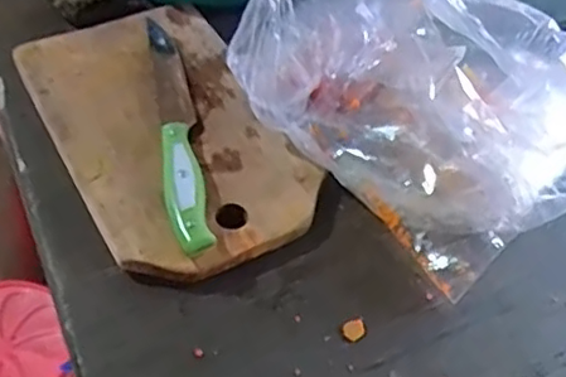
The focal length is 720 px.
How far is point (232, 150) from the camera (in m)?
0.524
